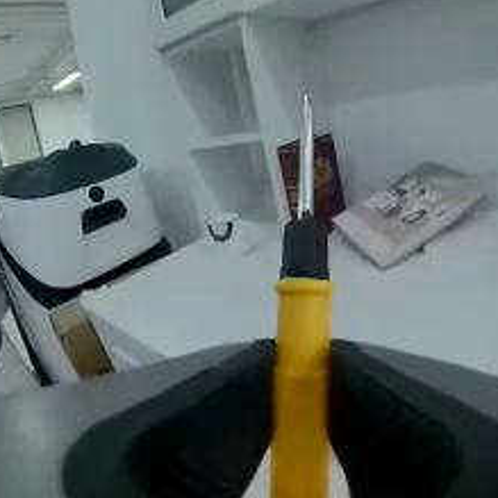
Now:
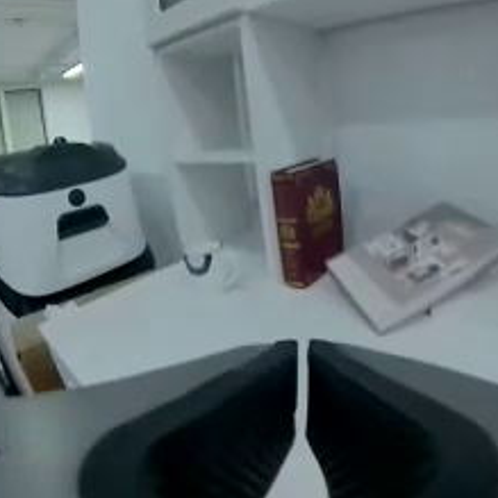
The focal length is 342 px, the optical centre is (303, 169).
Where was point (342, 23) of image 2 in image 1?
[326, 15]
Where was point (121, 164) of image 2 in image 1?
[132, 162]
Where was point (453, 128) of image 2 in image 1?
[430, 96]
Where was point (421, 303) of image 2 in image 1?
[415, 242]
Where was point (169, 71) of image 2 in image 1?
[175, 70]
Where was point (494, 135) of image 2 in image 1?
[465, 99]
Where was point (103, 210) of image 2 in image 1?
[121, 203]
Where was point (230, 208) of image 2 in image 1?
[241, 185]
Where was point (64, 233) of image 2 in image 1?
[88, 227]
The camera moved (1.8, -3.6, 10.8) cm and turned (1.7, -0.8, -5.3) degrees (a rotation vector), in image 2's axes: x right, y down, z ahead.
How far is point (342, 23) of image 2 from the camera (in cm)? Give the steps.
Same point in image 1: (326, 15)
Lens distortion: too large to triangulate
Estimated depth ≈ 70.4 cm
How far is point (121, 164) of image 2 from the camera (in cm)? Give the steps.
Same point in image 1: (132, 162)
Lens distortion: too large to triangulate
Estimated depth ≈ 111.6 cm
